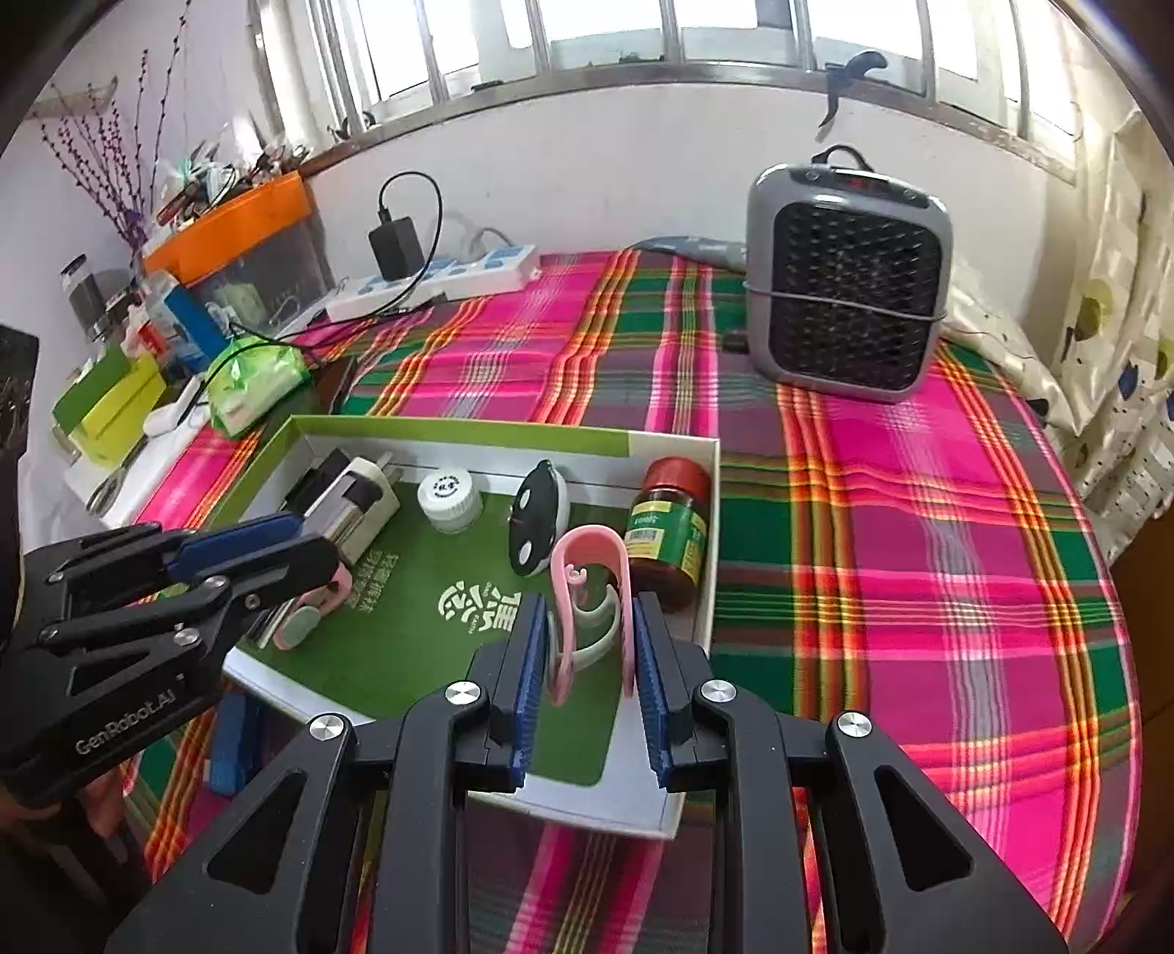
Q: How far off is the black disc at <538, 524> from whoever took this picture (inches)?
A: 6.7
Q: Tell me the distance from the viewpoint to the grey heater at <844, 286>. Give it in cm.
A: 18.6
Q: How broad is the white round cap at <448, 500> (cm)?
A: 2.7
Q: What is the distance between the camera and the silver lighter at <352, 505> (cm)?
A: 15.0
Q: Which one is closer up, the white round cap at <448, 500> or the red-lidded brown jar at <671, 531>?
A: red-lidded brown jar
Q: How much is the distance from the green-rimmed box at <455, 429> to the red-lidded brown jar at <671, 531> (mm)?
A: 113
